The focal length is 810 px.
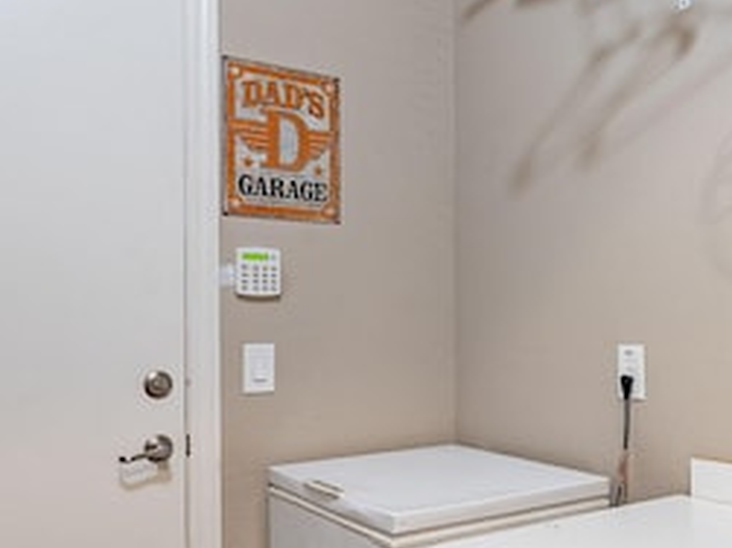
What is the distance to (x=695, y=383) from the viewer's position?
1655 mm

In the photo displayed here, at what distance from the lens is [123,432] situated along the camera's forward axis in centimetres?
213

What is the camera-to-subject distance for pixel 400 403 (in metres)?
2.44

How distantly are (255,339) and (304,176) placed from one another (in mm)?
466

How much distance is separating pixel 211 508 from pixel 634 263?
1228 millimetres

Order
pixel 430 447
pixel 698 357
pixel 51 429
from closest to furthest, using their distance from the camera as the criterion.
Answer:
pixel 698 357 → pixel 51 429 → pixel 430 447

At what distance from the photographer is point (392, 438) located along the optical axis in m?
2.42

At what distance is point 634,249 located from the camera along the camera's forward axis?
1844 millimetres

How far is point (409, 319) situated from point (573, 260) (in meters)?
0.61

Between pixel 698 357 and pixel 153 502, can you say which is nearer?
pixel 698 357

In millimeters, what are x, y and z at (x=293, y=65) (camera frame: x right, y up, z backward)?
(-169, 563, -2350)

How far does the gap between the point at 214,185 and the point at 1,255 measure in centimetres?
49

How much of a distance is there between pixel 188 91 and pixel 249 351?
0.67 meters

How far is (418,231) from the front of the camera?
2.51 m

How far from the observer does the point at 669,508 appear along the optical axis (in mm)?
1529

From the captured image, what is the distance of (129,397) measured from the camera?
2134 millimetres

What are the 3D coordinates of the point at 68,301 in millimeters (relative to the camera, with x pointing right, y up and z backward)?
(-650, -71, -2085)

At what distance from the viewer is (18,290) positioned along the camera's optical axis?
6.71ft

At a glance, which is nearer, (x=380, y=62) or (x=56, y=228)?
(x=56, y=228)

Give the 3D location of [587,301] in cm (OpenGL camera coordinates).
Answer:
(57, -7, -198)

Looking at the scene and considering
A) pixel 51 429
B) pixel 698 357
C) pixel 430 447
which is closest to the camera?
pixel 698 357

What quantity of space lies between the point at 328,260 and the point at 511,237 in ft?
1.71
